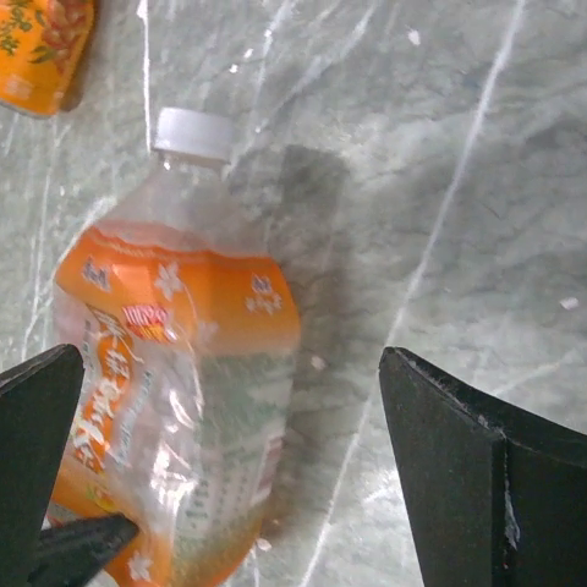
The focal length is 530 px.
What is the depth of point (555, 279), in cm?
16.4
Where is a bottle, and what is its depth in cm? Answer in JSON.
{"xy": [175, 308], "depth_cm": 18.0}
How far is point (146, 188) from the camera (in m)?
0.206
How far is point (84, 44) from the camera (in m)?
0.337
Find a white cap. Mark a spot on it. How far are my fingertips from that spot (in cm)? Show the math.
Where the fingertips would meet: at (231, 357), depth: about 14.9 cm
White cap: at (193, 133), depth: about 19.3 cm
Ahead = object depth - fingertip depth = 19.3 - 14.9 = 4.4 cm
Right of the fingertips: about -1.5 cm
Down from the fingertips: about -7.6 cm
Distance = sqrt(ahead^2 + right^2 + down^2) = sqrt(4.4^2 + (-1.5)^2 + (-7.6)^2) = 8.9 cm
